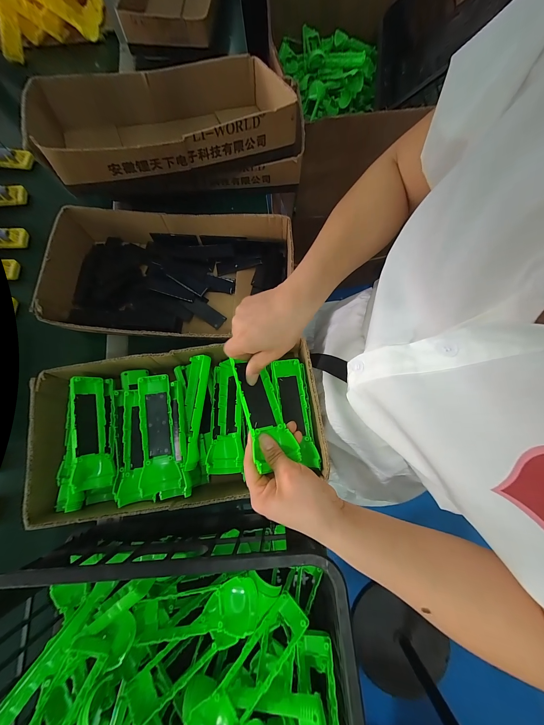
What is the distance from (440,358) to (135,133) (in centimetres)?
72.6

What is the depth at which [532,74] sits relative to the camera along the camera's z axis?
15.4 centimetres

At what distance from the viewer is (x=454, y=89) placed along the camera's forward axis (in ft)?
0.614

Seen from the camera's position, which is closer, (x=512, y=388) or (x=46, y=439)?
(x=512, y=388)

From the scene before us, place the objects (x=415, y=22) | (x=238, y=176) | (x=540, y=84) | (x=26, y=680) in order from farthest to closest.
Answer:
(x=415, y=22) → (x=238, y=176) → (x=26, y=680) → (x=540, y=84)

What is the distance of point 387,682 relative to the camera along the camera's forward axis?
94.9 centimetres

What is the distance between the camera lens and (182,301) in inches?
18.55

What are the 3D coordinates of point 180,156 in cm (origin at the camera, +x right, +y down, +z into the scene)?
(-15.3, -34.6, 41.3)

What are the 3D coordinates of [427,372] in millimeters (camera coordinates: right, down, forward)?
(120, 8, 190)

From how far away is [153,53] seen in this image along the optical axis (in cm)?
67.6

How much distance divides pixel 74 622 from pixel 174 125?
2.875 feet

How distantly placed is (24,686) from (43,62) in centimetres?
149.0

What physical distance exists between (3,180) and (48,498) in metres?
0.768

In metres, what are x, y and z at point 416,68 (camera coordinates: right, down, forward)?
(0.464, -0.945, 0.791)

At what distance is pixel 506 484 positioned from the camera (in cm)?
14.7

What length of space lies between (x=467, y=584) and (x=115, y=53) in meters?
1.419

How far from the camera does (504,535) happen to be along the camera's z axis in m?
0.148

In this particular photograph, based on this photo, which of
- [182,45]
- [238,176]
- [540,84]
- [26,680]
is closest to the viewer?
[540,84]

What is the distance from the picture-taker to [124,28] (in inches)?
24.59

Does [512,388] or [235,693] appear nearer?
[512,388]

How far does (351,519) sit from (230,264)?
459 mm

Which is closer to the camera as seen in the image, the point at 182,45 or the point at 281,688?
the point at 281,688

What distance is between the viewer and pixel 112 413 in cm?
39.3
